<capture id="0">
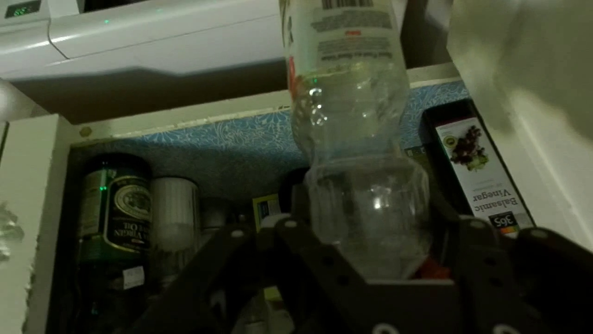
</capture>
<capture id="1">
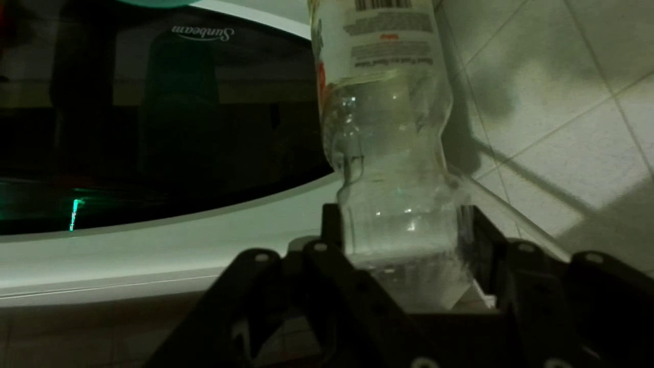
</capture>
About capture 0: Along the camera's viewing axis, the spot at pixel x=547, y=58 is 19.3 cm out.
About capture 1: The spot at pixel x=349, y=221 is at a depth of 14.6 cm.
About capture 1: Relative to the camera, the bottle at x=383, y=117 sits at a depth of 14.9 cm.
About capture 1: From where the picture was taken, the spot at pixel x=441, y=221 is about 14.3 cm away.
